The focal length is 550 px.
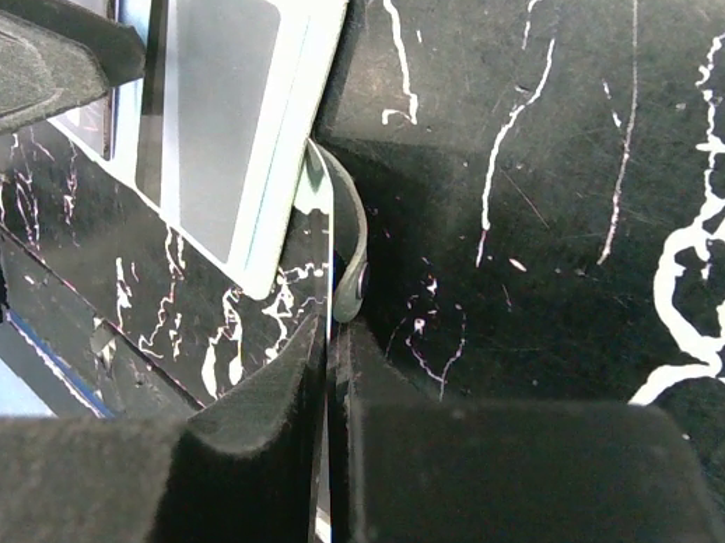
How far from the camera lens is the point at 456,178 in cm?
13.4

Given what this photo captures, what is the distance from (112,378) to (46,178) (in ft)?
0.367

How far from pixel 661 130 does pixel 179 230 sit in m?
0.156

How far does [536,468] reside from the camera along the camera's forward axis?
32mm

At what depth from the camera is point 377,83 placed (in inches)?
5.44

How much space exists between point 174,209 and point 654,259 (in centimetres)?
15.3

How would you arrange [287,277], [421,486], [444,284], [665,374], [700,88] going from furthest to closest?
[287,277]
[444,284]
[665,374]
[700,88]
[421,486]

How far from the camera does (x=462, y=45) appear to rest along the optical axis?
12.2cm

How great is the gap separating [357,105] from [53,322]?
0.275 m

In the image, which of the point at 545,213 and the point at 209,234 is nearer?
the point at 545,213

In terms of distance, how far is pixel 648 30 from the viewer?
3.94 inches

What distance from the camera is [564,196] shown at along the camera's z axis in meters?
0.119

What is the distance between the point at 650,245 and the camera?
11.2cm

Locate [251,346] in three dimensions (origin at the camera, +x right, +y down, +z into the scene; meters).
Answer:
(-0.042, 0.028, 0.209)

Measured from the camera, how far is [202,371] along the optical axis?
237 millimetres

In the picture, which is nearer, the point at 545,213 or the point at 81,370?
the point at 545,213

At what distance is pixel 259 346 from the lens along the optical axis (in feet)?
0.676

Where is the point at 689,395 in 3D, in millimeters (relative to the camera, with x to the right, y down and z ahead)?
(70, 27, 117)

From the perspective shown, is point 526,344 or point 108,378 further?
point 108,378

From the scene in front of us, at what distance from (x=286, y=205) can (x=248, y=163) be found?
0.017 metres

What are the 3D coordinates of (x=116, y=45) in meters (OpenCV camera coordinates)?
(-0.078, -0.072, 0.173)

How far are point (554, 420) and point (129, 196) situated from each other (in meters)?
0.226

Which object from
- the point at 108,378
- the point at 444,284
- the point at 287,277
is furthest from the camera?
the point at 108,378
